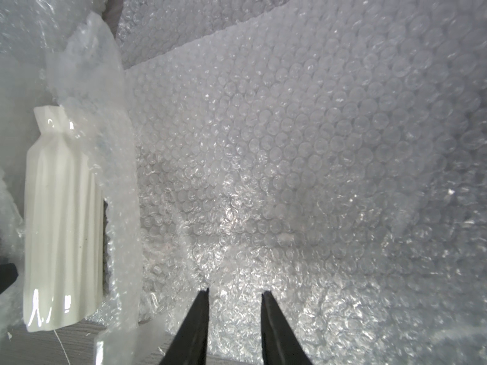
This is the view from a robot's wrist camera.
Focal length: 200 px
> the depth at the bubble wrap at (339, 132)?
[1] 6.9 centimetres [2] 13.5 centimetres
2
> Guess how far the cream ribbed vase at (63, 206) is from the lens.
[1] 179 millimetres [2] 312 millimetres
1
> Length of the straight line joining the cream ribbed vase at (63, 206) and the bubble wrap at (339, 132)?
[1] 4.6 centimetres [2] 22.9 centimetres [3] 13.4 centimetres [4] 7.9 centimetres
2
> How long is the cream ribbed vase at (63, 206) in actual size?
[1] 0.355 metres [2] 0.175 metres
2
